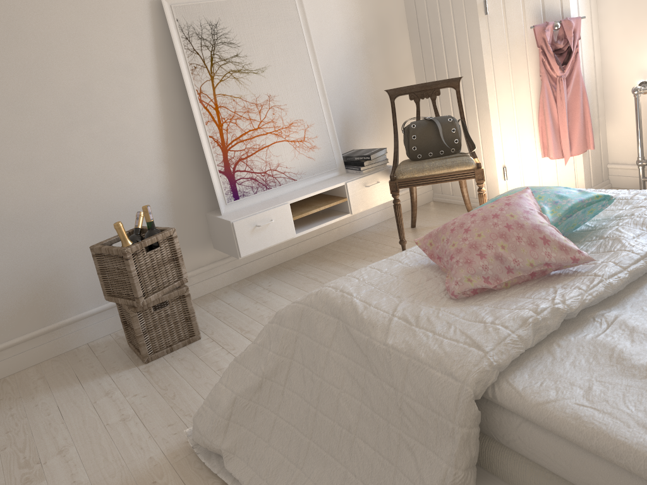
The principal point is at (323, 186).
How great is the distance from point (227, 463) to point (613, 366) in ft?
3.71

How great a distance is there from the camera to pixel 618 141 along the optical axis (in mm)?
3527

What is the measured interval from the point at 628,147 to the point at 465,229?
251cm

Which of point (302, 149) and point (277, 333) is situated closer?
point (277, 333)

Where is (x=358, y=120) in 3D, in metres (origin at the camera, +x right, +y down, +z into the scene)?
(0.23, -0.43, 3.66)

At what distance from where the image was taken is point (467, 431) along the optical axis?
1.07 meters

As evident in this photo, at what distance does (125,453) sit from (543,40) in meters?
2.95

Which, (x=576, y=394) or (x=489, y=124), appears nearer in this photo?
(x=576, y=394)

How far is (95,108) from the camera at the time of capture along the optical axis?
108 inches

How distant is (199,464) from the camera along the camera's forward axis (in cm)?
176

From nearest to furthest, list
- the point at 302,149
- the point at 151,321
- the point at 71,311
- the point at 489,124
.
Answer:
the point at 151,321 → the point at 71,311 → the point at 302,149 → the point at 489,124

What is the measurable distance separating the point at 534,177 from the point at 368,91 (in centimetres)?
120

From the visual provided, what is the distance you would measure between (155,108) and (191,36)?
0.42 metres

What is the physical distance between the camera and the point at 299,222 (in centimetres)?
328

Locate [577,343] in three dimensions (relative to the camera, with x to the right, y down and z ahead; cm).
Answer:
(53, 33, 116)

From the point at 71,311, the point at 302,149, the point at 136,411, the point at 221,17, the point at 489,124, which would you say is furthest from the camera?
the point at 489,124

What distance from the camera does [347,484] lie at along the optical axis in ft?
4.36

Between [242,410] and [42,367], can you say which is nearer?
[242,410]

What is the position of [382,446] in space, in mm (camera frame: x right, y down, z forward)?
(134, 591, 1265)

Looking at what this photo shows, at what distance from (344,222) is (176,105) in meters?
1.33

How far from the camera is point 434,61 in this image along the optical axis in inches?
147

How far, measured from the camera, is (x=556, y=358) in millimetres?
1130

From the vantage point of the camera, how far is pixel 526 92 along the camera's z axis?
3.41 metres
